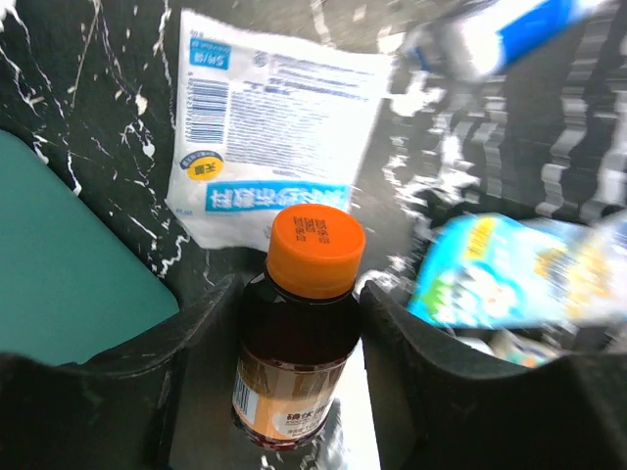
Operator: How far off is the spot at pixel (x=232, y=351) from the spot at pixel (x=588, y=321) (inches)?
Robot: approx. 8.8 in
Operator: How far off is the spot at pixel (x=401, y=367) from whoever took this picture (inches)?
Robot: approx. 3.1 in
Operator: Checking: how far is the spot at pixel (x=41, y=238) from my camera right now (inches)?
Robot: approx. 6.3 in
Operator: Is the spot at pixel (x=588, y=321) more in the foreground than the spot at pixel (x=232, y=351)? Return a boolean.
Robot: false
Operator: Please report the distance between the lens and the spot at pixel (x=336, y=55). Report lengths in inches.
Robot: approx. 6.3 in
